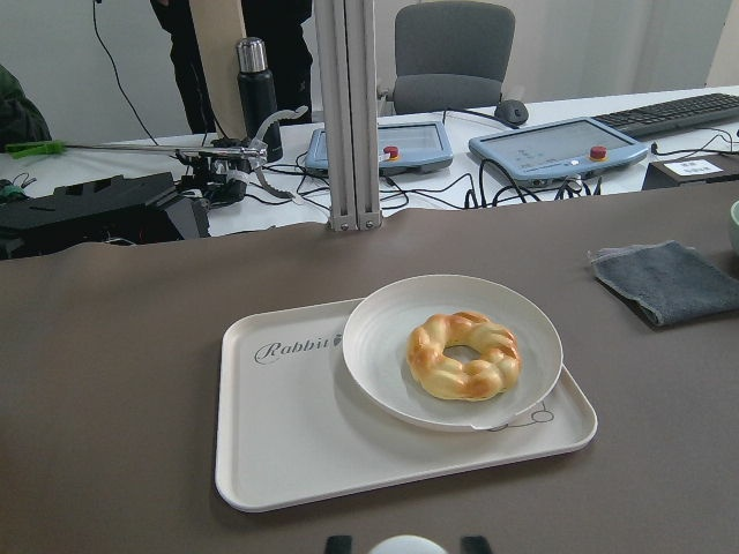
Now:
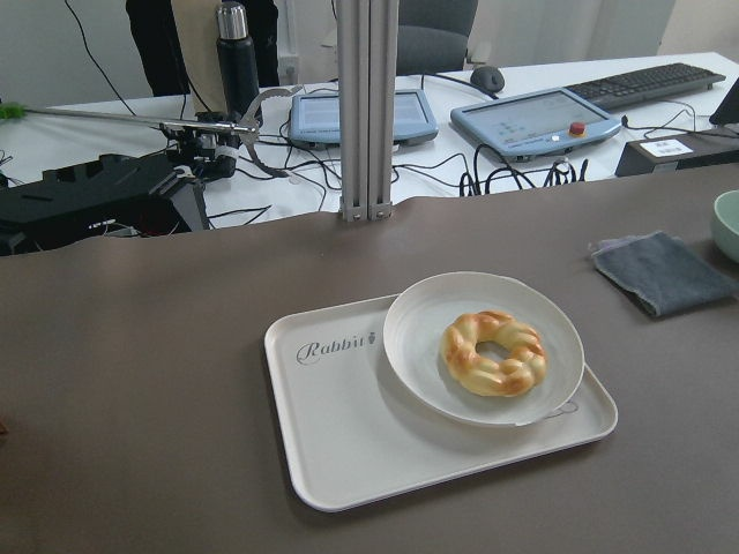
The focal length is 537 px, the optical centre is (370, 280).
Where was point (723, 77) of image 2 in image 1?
out of view
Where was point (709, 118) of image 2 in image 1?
out of view
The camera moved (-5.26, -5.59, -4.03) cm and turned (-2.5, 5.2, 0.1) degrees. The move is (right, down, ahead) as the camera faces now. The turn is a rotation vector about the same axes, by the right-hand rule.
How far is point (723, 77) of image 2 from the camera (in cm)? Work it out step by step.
Match in image 1: out of view, so can't triangulate
Estimated depth: about 132.7 cm
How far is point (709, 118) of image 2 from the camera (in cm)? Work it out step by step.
Match in image 1: out of view, so can't triangulate
Estimated depth: about 119.2 cm
